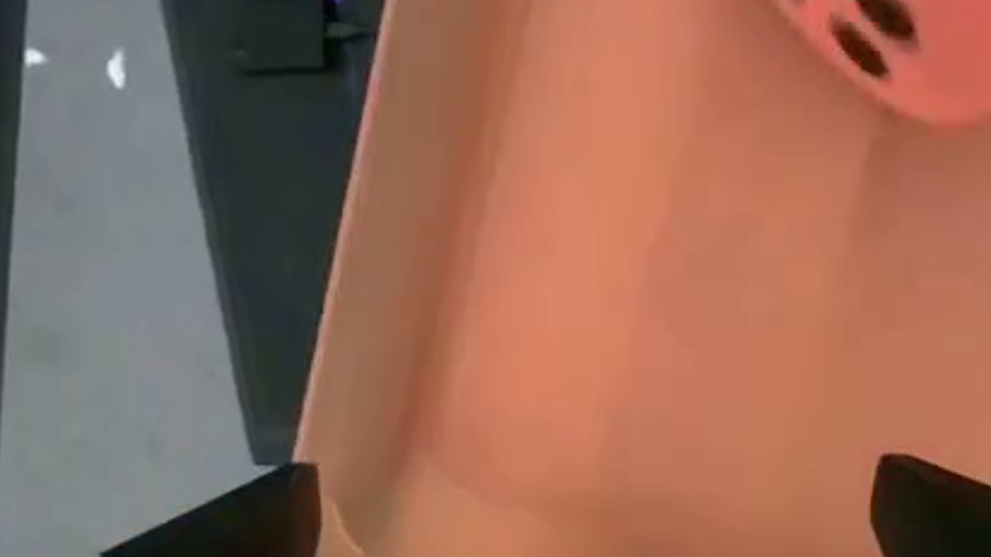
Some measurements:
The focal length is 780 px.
Measured left/right from the fingertips, the orange bin at (702,283) sits 0.041 meters right.
The approach-axis offset between the TCP and the orange bin at (702,283) is 0.117 meters.
